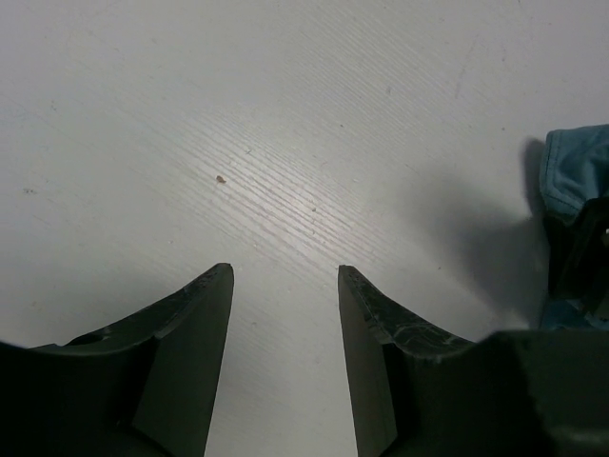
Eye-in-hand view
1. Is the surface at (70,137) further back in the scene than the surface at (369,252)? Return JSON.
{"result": false}
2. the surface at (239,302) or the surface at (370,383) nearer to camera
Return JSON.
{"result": "surface at (370,383)"}
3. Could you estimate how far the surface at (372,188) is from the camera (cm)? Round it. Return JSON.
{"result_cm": 29}
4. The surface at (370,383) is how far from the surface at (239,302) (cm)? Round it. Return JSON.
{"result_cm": 19}
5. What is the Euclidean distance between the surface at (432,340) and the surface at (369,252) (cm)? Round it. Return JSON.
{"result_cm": 22}
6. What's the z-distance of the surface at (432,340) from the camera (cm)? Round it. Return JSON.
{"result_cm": 7}
